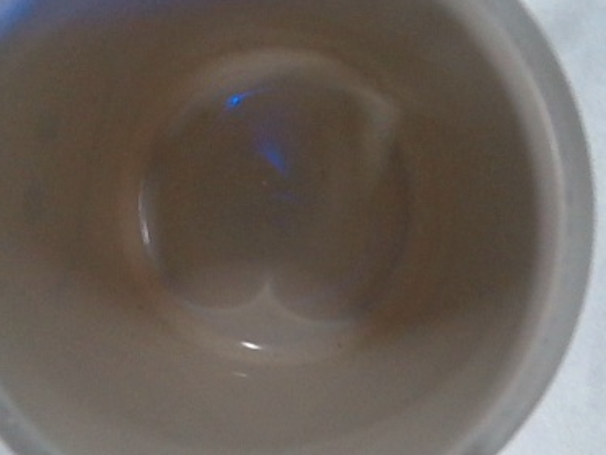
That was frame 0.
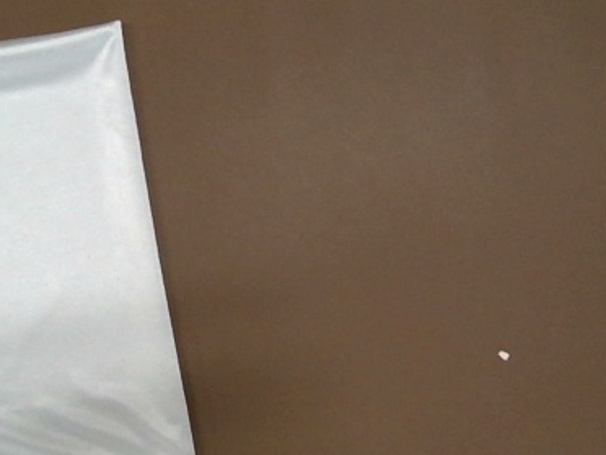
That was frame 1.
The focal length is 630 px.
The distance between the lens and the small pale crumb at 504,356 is 59 centimeters.
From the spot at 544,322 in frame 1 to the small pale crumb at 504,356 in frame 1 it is 5 centimeters.
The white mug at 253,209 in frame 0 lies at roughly 16 centimeters from the camera.
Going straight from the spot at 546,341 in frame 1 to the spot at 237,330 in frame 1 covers 29 centimeters.
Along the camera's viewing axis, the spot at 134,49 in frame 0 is 13 centimeters out.
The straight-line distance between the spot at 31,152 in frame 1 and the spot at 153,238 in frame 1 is 13 centimeters.
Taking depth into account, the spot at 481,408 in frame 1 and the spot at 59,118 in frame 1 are 47 centimeters apart.
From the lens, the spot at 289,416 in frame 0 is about 13 centimeters away.
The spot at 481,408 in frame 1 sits 59 centimeters from the camera.
